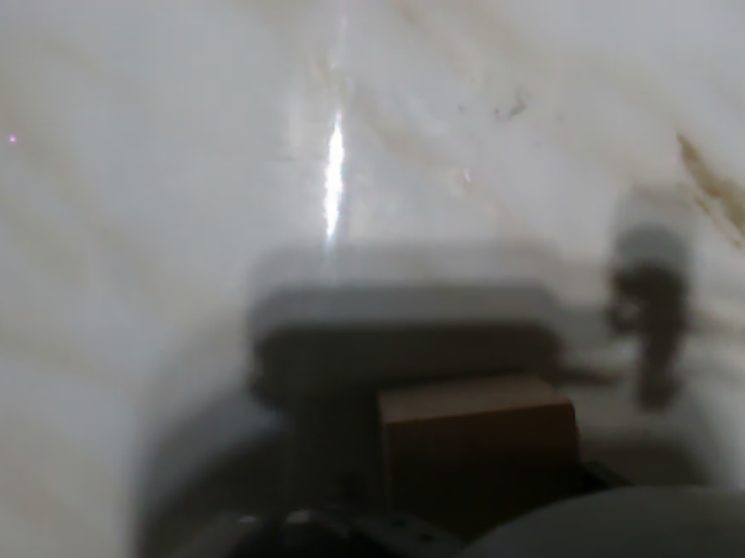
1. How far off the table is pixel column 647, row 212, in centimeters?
0.0
